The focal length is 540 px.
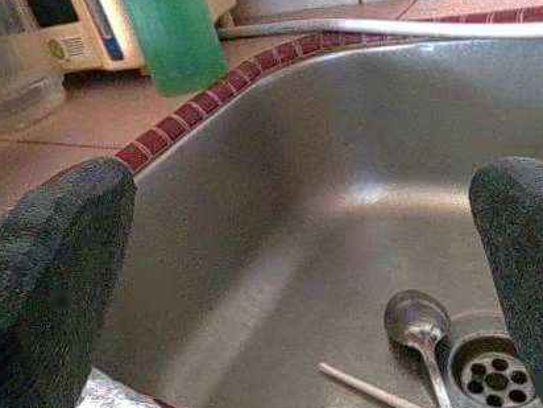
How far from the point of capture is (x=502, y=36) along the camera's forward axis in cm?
33.9

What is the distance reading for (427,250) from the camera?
405 mm

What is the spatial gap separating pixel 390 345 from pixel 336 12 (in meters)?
0.287

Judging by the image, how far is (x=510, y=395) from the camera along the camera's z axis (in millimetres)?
308

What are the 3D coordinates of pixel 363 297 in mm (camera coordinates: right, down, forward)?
(66, 67, 390)

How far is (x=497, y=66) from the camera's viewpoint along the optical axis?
35.2 cm

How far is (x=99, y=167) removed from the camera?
0.090 metres

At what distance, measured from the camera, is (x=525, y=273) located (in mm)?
84

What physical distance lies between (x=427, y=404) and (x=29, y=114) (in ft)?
1.229

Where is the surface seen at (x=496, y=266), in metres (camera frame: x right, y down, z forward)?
(0.039, 0.011, 0.094)

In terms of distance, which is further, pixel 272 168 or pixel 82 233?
pixel 272 168

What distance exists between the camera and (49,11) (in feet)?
1.397

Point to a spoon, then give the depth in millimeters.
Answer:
[419,321], 351 millimeters

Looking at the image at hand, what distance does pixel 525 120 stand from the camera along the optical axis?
0.364 m

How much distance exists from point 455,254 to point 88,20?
0.335 meters

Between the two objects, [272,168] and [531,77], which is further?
[272,168]

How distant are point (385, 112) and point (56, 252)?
377 millimetres

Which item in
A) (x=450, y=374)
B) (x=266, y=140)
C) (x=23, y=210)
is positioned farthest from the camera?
(x=266, y=140)
